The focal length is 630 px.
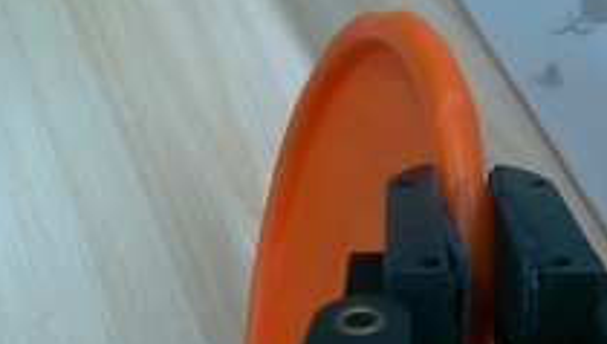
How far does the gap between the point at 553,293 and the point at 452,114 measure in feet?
0.174

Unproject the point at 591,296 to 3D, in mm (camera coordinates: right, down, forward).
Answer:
(35, 15, 73)

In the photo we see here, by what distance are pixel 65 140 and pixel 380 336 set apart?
241 millimetres

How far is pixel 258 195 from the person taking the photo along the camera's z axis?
0.901 ft

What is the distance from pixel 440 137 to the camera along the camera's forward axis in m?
0.118

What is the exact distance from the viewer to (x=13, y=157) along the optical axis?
28.0 centimetres

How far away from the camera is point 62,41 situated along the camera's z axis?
0.302 m

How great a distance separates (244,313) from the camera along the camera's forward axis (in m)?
0.255

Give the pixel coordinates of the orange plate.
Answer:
[359,174]

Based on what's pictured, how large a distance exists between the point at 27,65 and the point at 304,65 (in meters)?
0.120

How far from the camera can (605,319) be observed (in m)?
0.067

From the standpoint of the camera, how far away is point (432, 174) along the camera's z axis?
0.115m

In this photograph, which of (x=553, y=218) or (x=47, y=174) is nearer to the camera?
(x=553, y=218)

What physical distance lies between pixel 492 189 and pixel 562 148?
0.189 meters

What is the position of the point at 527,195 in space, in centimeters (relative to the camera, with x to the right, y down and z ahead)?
(3.5, 0.4, 9.5)

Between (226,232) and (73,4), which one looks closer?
(226,232)

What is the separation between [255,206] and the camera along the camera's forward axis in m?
0.273
